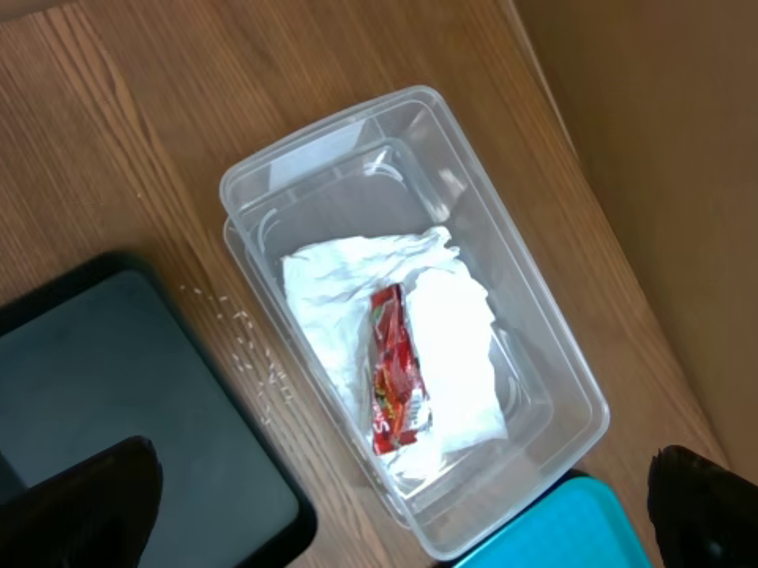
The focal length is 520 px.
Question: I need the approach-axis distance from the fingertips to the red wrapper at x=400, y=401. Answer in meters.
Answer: About 0.258 m.

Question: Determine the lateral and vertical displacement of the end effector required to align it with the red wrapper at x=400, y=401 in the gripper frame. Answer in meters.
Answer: 0.007 m left and 0.192 m down.

